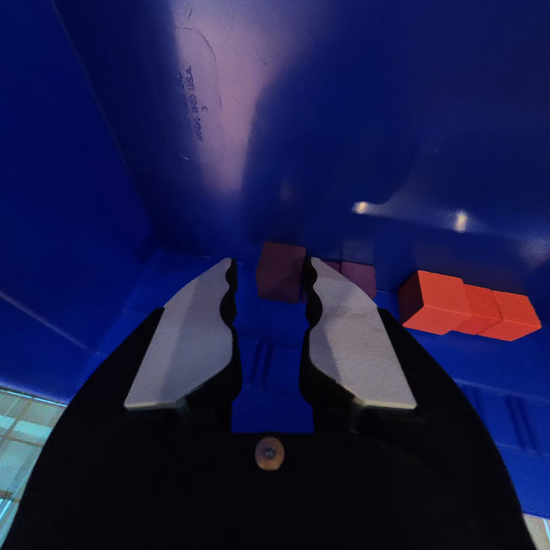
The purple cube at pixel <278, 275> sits 13.3 cm from the camera.
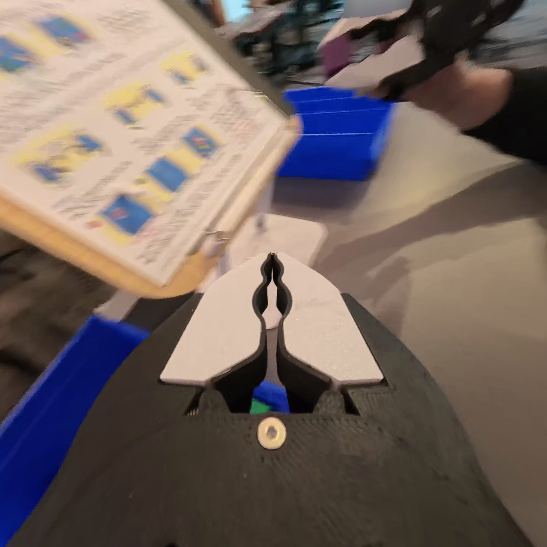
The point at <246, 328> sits 7.9 cm from the camera.
